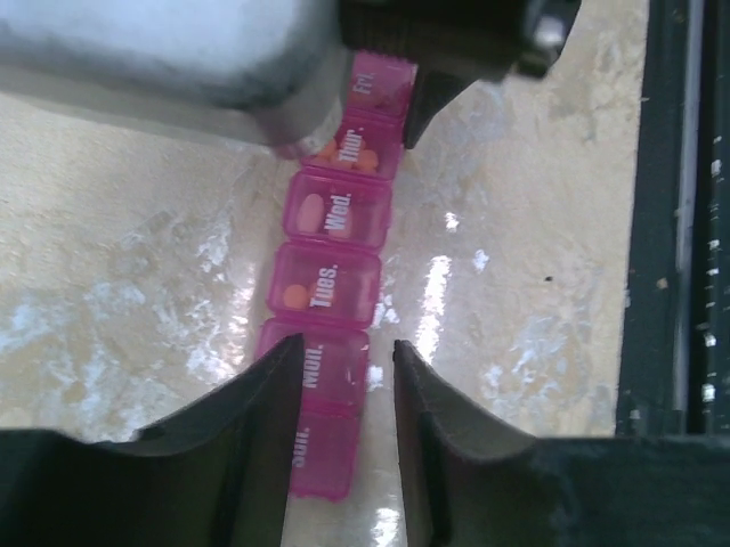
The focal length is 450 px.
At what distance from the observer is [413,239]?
0.19 meters

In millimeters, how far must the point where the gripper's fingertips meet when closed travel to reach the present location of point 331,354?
13

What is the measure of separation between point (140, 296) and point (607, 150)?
224mm

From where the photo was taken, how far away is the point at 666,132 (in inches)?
9.06

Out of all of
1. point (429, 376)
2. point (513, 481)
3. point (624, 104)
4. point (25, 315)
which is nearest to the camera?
point (513, 481)

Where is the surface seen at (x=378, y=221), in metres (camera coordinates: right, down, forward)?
(0.002, -0.021, 0.169)

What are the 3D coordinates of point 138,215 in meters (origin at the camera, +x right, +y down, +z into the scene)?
(-0.094, -0.025, 0.178)

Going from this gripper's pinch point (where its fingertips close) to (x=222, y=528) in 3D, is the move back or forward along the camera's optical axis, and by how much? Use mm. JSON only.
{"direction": "back", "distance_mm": 79}

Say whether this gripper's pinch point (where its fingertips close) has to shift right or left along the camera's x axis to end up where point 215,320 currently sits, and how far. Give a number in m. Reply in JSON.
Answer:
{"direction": "left", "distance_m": 0.054}

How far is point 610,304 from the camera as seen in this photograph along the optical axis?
202mm

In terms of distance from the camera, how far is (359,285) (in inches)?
6.46

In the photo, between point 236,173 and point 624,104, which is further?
point 624,104

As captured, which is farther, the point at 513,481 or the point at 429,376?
the point at 429,376

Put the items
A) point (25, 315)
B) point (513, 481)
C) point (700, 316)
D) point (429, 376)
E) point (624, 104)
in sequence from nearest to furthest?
point (513, 481)
point (429, 376)
point (25, 315)
point (700, 316)
point (624, 104)

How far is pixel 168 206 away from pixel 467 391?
5.67 inches

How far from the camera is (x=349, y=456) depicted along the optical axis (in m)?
0.15

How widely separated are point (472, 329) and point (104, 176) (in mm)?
165

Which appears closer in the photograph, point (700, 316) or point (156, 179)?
point (156, 179)

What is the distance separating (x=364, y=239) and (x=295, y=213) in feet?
0.09

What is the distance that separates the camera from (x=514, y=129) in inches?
8.43

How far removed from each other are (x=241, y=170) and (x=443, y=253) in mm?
94

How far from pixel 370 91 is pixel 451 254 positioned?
76 millimetres

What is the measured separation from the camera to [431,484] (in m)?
0.06

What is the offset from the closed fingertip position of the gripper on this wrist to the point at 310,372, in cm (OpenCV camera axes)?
(-1.3, 0.9, 0.8)

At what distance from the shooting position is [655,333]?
0.20 meters

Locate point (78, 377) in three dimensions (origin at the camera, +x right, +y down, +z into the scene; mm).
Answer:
(-109, 37, 162)

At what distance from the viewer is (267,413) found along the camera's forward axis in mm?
97
